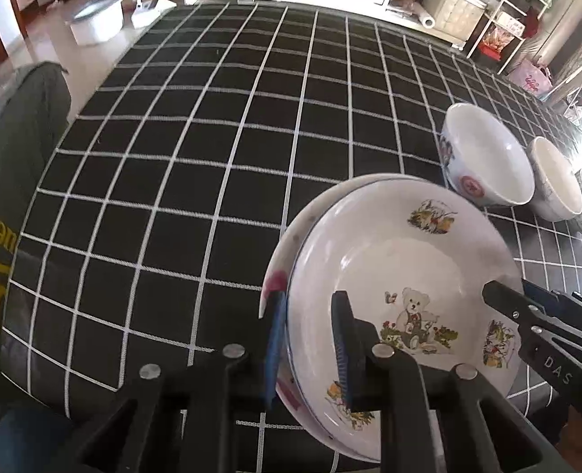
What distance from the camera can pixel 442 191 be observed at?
0.16m

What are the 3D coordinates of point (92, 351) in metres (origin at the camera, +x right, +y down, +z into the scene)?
(-0.140, 0.081, 0.144)

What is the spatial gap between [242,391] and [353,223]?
10.9cm

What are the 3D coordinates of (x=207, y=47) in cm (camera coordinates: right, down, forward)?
(-10.6, -22.7, 26.6)

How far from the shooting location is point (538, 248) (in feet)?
0.71

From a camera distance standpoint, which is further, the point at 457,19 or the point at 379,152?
the point at 457,19

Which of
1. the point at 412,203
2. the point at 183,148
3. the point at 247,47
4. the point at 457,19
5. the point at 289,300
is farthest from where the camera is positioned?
the point at 457,19

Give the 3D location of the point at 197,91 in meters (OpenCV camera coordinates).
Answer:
(-0.095, -0.142, 0.236)

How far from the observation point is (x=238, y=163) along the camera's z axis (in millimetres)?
210

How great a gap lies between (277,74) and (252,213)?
166 mm

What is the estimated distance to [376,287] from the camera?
0.520 ft

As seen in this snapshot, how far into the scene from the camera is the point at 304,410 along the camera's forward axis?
4.28 inches

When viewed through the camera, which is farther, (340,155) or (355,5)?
(355,5)

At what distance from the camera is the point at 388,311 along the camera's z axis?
15.6 cm

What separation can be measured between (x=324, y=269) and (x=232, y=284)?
0.07 metres

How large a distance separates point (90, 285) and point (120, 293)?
0.094ft

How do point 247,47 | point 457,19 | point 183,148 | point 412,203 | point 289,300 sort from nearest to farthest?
point 289,300
point 412,203
point 183,148
point 247,47
point 457,19

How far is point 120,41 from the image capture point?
889 mm

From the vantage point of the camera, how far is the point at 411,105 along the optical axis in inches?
10.43

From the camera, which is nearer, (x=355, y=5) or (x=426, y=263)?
(x=426, y=263)

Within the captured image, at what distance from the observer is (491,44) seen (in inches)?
39.75

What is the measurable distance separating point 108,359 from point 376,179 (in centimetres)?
21.2

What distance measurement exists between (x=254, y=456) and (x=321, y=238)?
0.480 ft
